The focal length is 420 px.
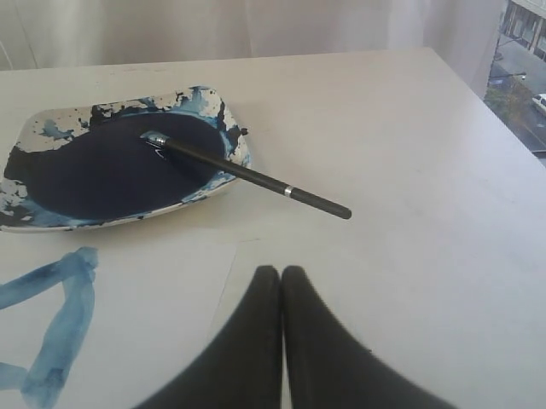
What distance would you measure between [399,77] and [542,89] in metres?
1.953

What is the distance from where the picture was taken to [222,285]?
1.033 ft

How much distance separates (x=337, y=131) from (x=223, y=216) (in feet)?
0.622

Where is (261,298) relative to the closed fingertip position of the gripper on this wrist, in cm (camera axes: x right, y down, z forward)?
(-0.4, -0.8, -2.4)

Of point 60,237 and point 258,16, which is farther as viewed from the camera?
point 258,16

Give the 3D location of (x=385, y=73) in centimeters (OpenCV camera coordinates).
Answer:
(16.7, -16.6, 62.3)

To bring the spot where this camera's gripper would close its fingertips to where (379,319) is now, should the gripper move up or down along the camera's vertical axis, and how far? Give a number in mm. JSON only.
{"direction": "down", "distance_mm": 57}

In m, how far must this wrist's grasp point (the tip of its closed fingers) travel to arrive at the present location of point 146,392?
0.178

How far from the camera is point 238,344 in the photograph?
7.9 centimetres

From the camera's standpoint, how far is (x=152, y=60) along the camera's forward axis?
785mm

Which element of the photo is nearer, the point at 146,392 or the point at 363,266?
the point at 146,392

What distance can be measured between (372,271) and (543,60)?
251.2 centimetres

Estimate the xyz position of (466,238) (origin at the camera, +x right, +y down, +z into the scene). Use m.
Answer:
(0.157, 0.042, 0.342)

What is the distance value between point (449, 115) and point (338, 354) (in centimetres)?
49.4

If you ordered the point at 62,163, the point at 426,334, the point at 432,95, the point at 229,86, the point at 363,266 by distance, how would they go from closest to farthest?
the point at 426,334, the point at 363,266, the point at 62,163, the point at 432,95, the point at 229,86

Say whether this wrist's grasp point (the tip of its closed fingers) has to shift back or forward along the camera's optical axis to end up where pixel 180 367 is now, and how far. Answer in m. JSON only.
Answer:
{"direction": "forward", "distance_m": 0.145}

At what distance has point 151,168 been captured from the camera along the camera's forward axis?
43.9 cm

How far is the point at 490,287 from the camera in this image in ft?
0.989

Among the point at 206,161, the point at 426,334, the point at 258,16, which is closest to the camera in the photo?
the point at 426,334

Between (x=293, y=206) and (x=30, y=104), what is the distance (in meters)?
0.442

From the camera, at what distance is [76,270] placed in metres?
0.336

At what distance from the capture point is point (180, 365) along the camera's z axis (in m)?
0.266

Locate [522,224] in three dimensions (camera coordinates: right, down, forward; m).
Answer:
(0.207, 0.032, 0.352)

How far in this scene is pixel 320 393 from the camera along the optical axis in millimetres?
62

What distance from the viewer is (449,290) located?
301mm

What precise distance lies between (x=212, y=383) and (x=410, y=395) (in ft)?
0.097

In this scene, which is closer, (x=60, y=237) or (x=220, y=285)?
(x=220, y=285)
